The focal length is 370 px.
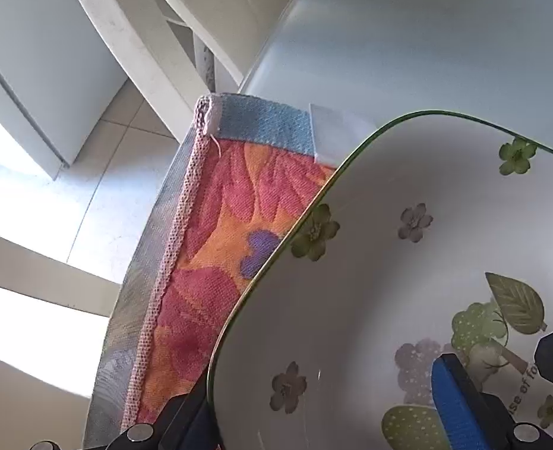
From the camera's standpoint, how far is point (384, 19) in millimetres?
217

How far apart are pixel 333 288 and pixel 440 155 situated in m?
0.06

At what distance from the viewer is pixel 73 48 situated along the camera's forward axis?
2.206ft

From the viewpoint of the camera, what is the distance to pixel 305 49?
19.9 centimetres

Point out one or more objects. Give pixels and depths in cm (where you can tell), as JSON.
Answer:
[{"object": "square white bowl", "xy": [427, 238], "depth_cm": 13.7}, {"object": "pale glass table", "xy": [456, 35]}, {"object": "floral placemat", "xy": [218, 238], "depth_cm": 14.9}]

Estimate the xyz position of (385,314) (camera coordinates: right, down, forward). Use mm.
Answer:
(42, 35, 136)

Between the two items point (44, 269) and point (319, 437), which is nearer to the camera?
point (319, 437)

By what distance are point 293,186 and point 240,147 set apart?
3.1 cm

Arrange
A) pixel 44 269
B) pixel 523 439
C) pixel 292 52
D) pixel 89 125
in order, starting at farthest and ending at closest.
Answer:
pixel 89 125 → pixel 292 52 → pixel 44 269 → pixel 523 439

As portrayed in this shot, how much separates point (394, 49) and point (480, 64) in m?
0.07

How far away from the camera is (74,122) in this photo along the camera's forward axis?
2.659 ft

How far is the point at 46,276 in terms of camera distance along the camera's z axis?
177 millimetres

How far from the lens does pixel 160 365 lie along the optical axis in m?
0.13

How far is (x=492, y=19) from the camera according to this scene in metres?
0.24

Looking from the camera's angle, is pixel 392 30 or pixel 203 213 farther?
pixel 392 30

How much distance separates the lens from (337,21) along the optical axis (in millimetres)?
210

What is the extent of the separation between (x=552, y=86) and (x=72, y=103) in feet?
3.04

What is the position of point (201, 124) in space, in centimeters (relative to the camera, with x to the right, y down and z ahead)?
(-3.5, -4.6, 16.0)
